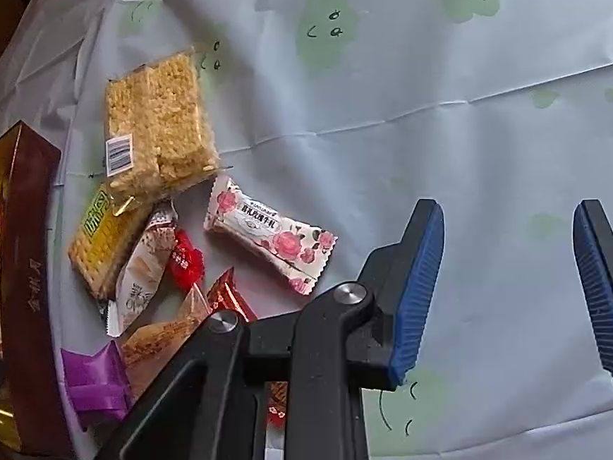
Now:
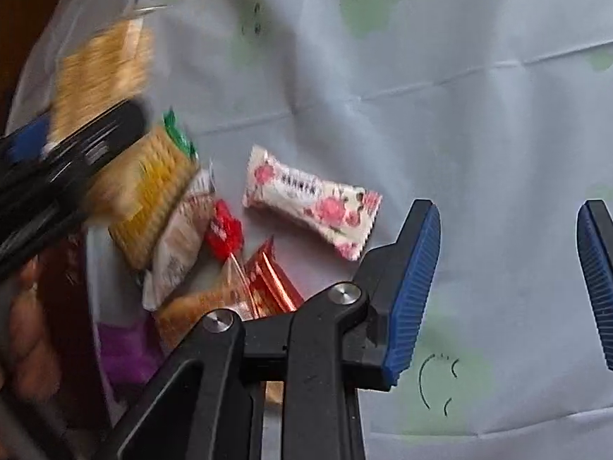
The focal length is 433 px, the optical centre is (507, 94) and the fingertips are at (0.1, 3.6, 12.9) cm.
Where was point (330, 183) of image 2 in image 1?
[287, 219]
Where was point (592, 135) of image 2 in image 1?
[535, 167]
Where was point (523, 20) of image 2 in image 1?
[469, 61]
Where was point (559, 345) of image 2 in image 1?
[511, 366]
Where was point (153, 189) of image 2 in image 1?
[116, 218]
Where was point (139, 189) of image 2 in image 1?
[102, 218]
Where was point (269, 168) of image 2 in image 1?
[231, 196]
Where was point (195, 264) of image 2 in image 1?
[157, 293]
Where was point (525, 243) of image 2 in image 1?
[475, 270]
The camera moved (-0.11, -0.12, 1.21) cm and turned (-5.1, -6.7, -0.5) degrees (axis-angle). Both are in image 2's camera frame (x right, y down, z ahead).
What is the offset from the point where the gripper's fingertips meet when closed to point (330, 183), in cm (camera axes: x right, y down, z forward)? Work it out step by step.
Match in image 1: (287, 219)
Lens distortion: too large to triangulate
Estimated depth ≈ 18.9 cm
Right of the camera ≈ -8.3 cm
Down from the camera ≈ 4.2 cm
From the fingertips = (right, down, depth) - fingertips = (-8.3, 4.2, 18.9) - (0.1, 3.6, 12.9) = (-8.4, 0.6, 6.0) cm
Between the fingers? no
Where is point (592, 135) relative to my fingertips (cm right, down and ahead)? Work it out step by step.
Match in image 1: (535, 167)
Lens distortion: small
Without the rotation = (535, 167) rotated by (5.1, 6.7, 0.5) degrees = (585, 129)
Parallax in x = 585 - 592 = -7 px, too small to triangulate
Estimated depth ≈ 18.5 cm
Right of the camera = (x - centre x) * depth / focal length = (592 - 507) * 18.5 / 433 = 3.6 cm
Down from the camera = (y - centre y) * depth / focal length = (135 - 94) * 18.5 / 433 = 1.8 cm
From the fingertips = (right, down, depth) - fingertips = (3.6, 1.8, 18.5) - (0.1, 3.6, 12.9) = (3.5, -1.8, 5.6) cm
Between the fingers? no
